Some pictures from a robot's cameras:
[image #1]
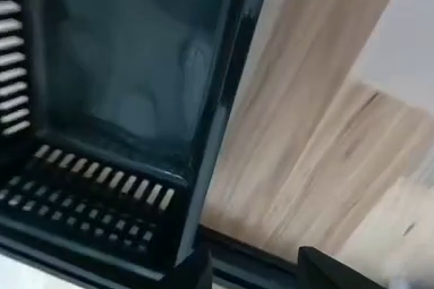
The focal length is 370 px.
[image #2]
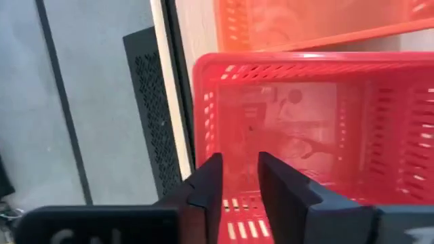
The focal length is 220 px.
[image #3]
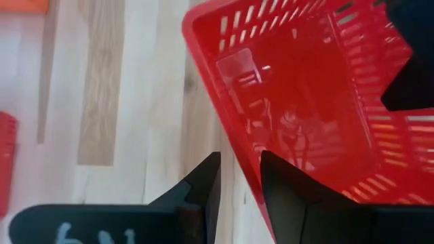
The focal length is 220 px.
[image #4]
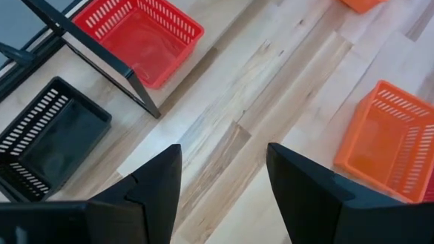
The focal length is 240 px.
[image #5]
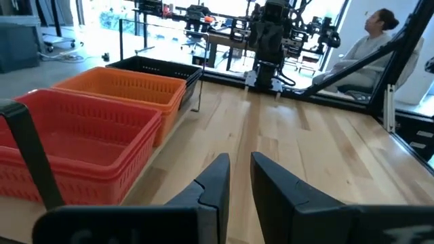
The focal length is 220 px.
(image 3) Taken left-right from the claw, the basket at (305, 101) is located 0.06 meters right.
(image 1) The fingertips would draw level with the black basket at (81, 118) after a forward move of 0.09 meters.
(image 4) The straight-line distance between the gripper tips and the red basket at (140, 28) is 0.34 meters.
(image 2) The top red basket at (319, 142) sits 0.12 meters from the gripper's fingertips.
